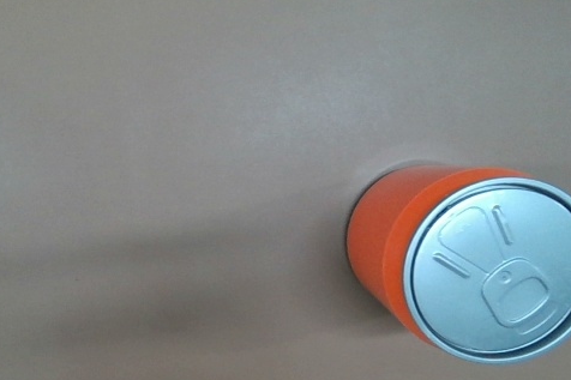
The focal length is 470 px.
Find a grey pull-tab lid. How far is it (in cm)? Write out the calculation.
Pixel: (499, 278)
Edges: (502, 179), (502, 361)
Span in pixels = 361 − 179 = 182 px
True span ≈ 16.2 cm
Distance = focal length × true span ÷ span in pixels = 470 × 16.2 ÷ 182 = 41.8 cm
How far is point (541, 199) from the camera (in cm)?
38.3
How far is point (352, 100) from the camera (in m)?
0.568
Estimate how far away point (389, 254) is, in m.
0.435
